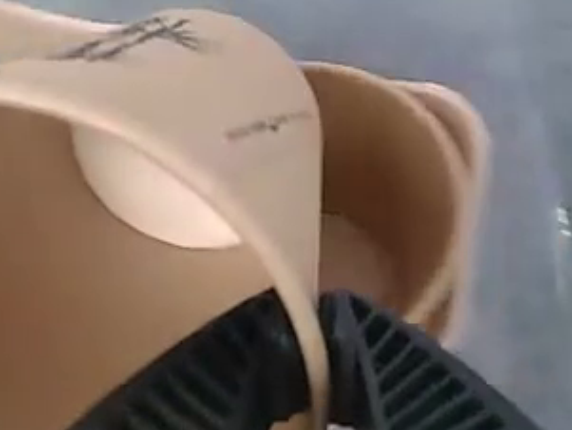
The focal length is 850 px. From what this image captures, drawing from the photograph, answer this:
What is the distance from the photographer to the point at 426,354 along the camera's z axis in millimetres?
115

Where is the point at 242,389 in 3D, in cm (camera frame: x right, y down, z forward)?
(-0.5, 2.2, 11.2)

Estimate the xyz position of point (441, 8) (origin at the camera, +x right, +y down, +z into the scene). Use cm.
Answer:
(7.6, -10.1, 41.0)

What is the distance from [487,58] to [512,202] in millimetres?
74

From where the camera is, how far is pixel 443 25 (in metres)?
0.407

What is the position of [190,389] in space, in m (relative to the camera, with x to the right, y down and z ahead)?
(-0.012, 0.022, 0.111)

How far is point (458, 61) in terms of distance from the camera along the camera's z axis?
40.0 cm

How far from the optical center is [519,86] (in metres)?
0.396

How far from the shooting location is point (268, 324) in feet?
0.402

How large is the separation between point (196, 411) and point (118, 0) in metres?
0.334

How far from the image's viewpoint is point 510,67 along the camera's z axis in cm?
39.9

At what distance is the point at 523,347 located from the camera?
354 millimetres

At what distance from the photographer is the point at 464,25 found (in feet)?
1.335

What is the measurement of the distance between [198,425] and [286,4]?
0.330m

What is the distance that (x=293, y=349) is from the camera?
0.399ft

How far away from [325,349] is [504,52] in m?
0.310
